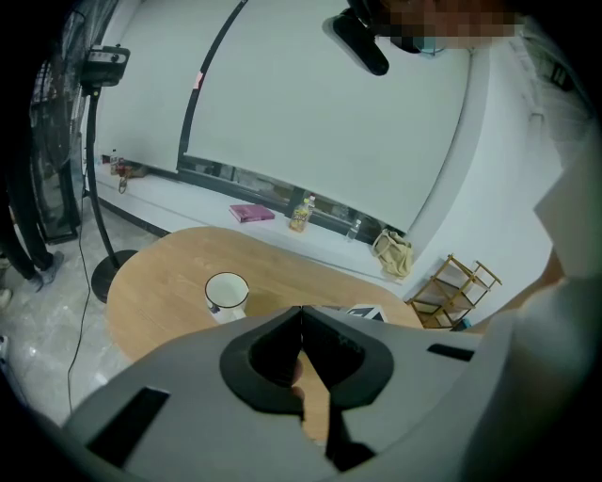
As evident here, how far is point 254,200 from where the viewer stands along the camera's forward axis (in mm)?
1005

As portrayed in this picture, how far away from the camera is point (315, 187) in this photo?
850 mm

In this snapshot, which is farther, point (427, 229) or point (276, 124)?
point (427, 229)

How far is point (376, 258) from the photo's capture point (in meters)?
0.982

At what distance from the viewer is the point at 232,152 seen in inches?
29.39

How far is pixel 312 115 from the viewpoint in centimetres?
64.3

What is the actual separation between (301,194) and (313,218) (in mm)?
241

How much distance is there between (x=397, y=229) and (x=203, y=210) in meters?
1.395

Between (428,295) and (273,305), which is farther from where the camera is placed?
(428,295)

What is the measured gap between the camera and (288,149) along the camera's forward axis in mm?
742

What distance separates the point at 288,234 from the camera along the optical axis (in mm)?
816

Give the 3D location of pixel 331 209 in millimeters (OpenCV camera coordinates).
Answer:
(254, -242, 1130)

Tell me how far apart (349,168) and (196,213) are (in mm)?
972

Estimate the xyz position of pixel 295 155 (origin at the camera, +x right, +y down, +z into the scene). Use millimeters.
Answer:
(-26, -487, 761)

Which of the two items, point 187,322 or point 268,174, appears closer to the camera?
point 187,322

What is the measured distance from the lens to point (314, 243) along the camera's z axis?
84.1cm

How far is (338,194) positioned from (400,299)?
68.0cm

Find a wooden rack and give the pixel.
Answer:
(456,288)
